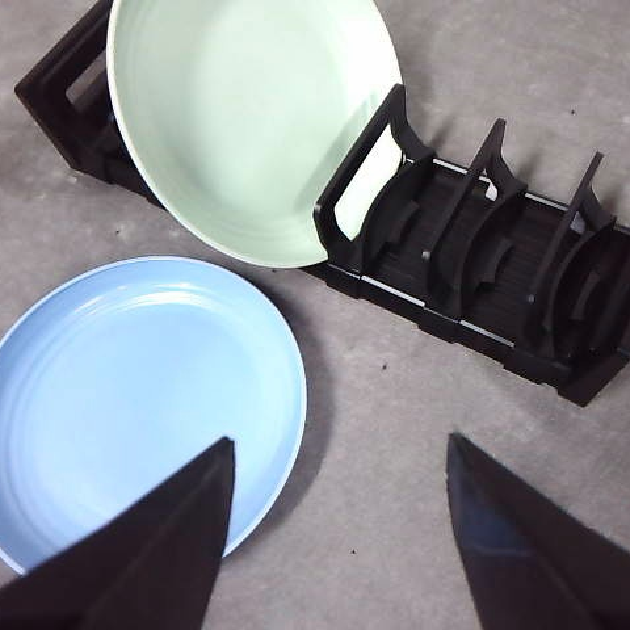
1. Suppose a toy car drives from the blue plate at [152, 357] straight to the photo's right side. Does it have to cross the middle of the photo?
[A] yes [B] no
A
2. For someone facing the lens head-on, which arm, right or left, could reach the blue plate at [152, 357] without crossing their body?
[A] left [B] right
B
